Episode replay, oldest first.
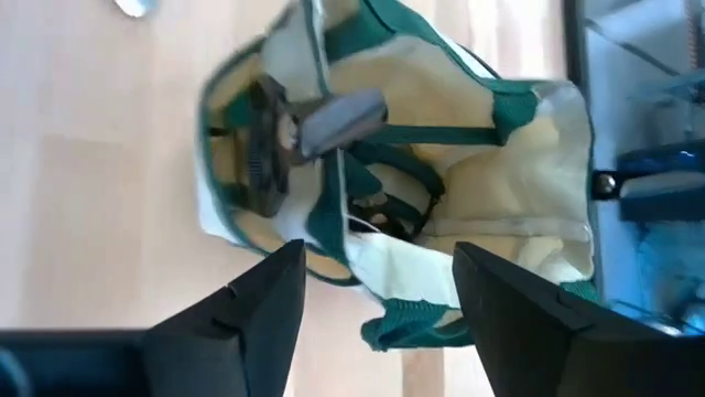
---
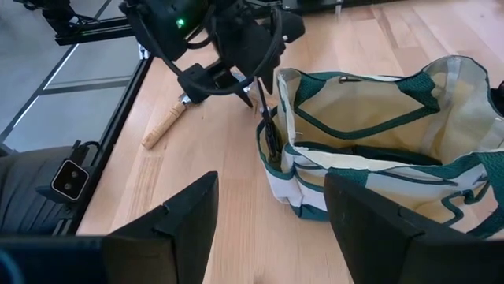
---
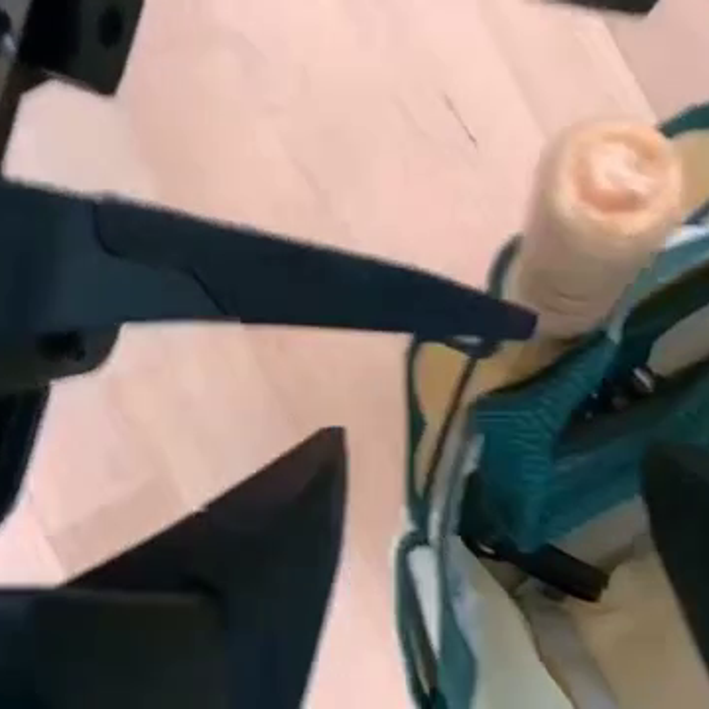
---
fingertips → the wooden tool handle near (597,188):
5 cm
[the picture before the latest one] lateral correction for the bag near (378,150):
right by 14 cm
